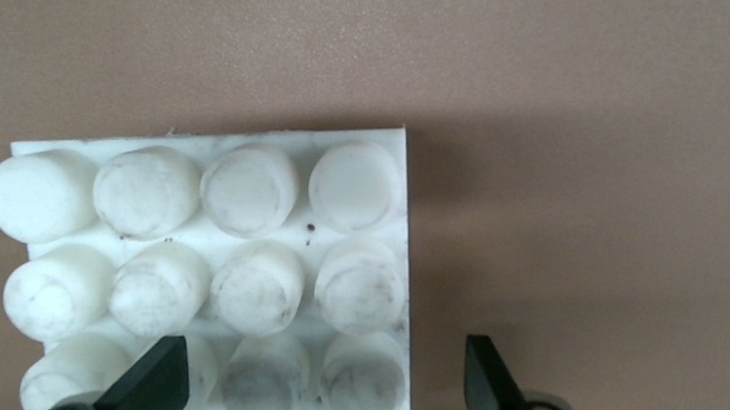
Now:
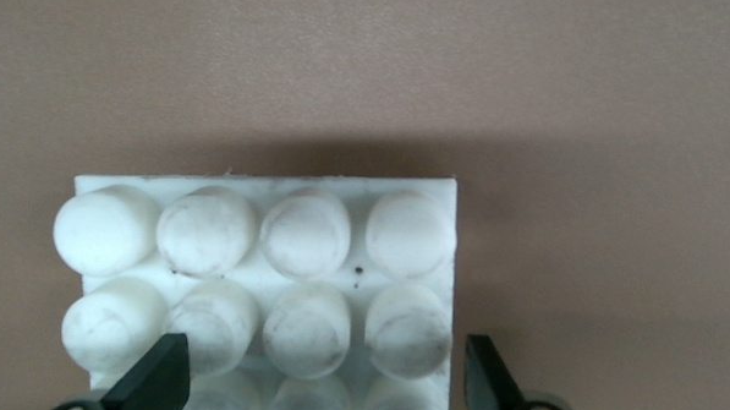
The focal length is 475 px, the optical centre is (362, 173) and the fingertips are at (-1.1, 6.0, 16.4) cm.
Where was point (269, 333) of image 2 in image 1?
[215, 292]
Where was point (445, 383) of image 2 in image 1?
[405, 339]
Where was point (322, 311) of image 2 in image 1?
[268, 267]
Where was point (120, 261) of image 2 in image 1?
[56, 225]
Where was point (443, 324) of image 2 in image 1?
[393, 277]
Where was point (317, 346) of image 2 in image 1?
[264, 304]
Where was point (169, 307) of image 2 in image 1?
[112, 271]
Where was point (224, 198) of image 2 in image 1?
[161, 156]
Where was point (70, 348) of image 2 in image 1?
[12, 316]
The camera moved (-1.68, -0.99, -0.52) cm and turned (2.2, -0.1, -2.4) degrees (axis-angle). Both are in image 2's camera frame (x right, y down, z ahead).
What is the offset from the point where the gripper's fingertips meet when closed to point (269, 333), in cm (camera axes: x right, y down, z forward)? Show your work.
In image 1: (215, 292)
Lens distortion: small
With the camera's turn undone = (215, 292) rotated by (-2.2, 0.1, 2.4) degrees = (209, 305)
Disparity in x = 209 - 269 = -60 px
Pixels from centre = 209 - 362 = -153 px
Depth = (focal length · move right - pixels from centre · move ahead) / disparity = (475 · (-1.68) - (-153) · (-0.52)) / (-60) = (-798 - 79.56) / (-60) = -877.56 / (-60) = 14.6 cm
Right of the camera = (x - centre x) · depth / focal length = (269 - 362) · 14.6 / 475 = -2.9 cm
Down from the camera = (y - centre y) · depth / focal length = (333 - 173) · 14.6 / 475 = 4.9 cm
From the fingertips = (right, down, depth) - fingertips = (-2.9, 4.9, 14.6) - (-1.1, 6.0, 16.4) = (-1.8, -1.1, -1.8) cm
If I closed now, would that point be between the fingertips? maybe
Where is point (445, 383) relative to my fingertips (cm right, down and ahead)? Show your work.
In image 1: (405, 339)
Lens distortion: small
With the camera's turn undone = (405, 339) rotated by (-2.2, 0.1, 2.4) degrees = (399, 361)
Disparity in x = 399 - 445 = -46 px
Pixels from centre = 399 - 362 = 37 px
Depth = (focal length · move right - pixels from centre · move ahead) / disparity = (475 · (-1.68) - 37 · (-0.52)) / (-46) = (-798 - (-19.24)) / (-46) = -778.76 / (-46) = 16.9 cm
Right of the camera = (x - centre x) · depth / focal length = (445 - 362) · 16.9 / 475 = 3.0 cm
Down from the camera = (y - centre y) · depth / focal length = (383 - 173) · 16.9 / 475 = 7.5 cm
From the fingertips = (right, down, depth) - fingertips = (3.0, 7.5, 16.9) - (-1.1, 6.0, 16.4) = (4.1, 1.5, 0.5) cm
If I closed now, would that point be between the fingertips? maybe
